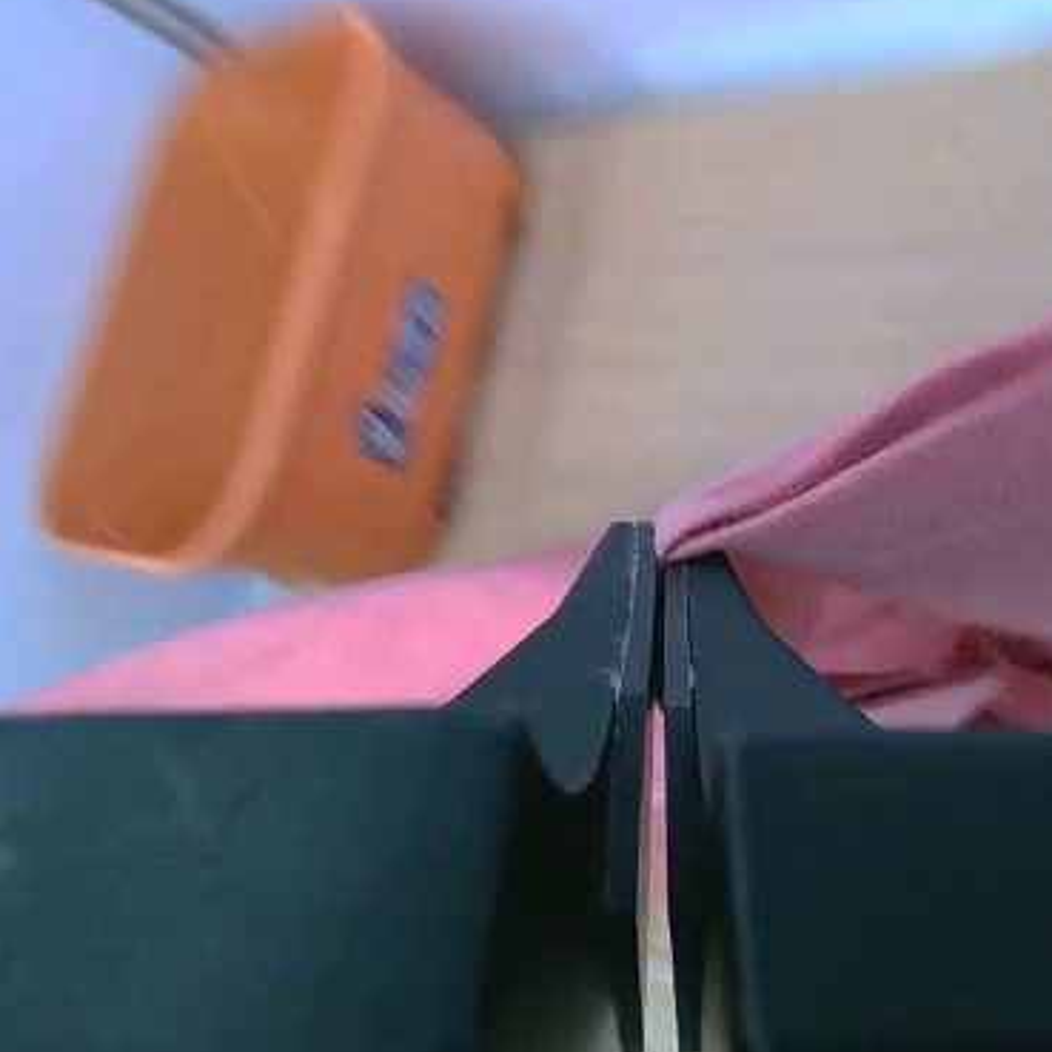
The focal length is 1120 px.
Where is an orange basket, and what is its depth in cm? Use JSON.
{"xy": [269, 400], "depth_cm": 64.2}
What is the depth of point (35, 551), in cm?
78.6
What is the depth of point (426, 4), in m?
0.784
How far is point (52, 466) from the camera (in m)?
0.783
